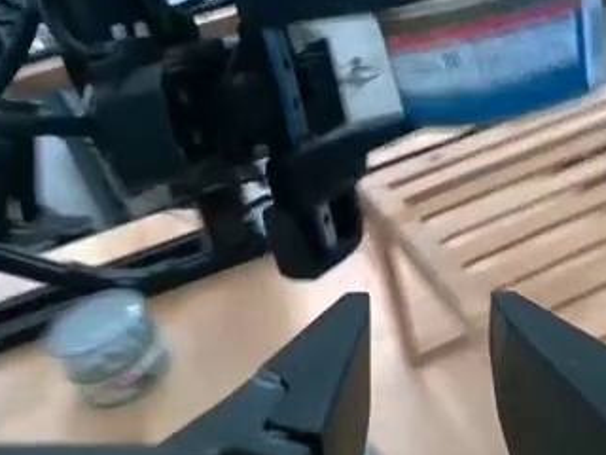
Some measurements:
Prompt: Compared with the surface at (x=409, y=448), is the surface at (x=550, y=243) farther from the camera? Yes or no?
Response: No.

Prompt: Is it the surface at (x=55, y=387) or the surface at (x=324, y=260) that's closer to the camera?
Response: surface at (x=324, y=260)

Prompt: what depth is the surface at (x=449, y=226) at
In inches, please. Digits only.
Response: 14.3

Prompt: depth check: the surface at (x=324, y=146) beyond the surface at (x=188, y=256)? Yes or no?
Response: No.

